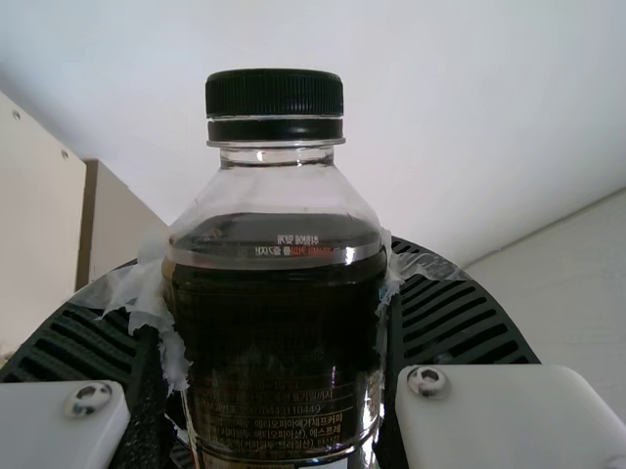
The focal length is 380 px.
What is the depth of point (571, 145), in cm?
89.7
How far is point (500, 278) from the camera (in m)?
1.279
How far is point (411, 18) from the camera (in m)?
0.584
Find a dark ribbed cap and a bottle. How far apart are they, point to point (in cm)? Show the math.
Dark ribbed cap: at (259, 97), depth: about 9.2 cm
Bottle: at (255, 352), depth: about 8.7 cm
Offset in the image plane: about 6.0 cm
Depth offset = 9.2 - 8.7 = 0.5 cm
Distance = sqrt(offset in the image plane^2 + depth offset^2) = sqrt(6.0^2 + 0.5^2) = 6.0 cm
